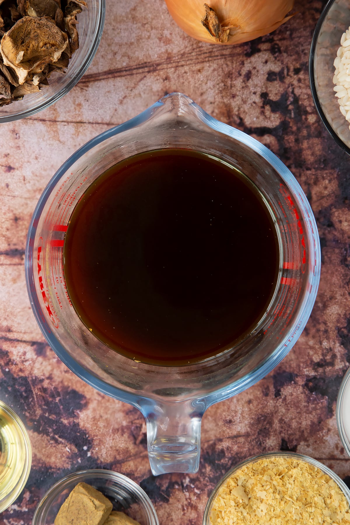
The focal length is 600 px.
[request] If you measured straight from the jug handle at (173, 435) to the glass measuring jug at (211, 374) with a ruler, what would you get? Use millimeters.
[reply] About 39 mm.
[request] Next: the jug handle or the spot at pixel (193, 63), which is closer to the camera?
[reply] The jug handle.
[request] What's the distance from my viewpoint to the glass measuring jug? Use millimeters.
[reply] About 310 mm.
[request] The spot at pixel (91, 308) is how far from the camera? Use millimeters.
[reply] About 315 mm.
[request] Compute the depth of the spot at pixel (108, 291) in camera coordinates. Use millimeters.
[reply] About 312 mm.
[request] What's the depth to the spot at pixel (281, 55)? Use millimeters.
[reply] About 333 mm.
